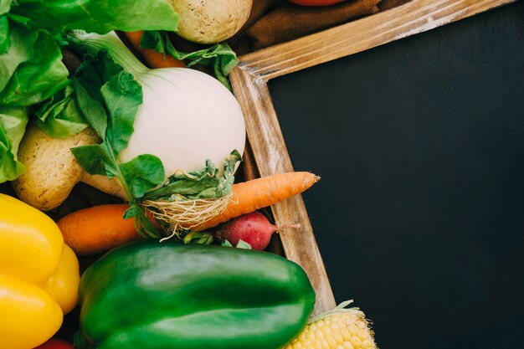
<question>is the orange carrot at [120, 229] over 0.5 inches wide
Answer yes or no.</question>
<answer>Yes.</answer>
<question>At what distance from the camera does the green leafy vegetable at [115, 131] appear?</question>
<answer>49 centimetres.</answer>
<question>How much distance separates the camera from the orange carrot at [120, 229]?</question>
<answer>54 centimetres.</answer>
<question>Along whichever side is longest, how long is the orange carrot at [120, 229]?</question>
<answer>17 centimetres.</answer>
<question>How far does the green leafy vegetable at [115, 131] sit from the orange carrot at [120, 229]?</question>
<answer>8 centimetres.</answer>
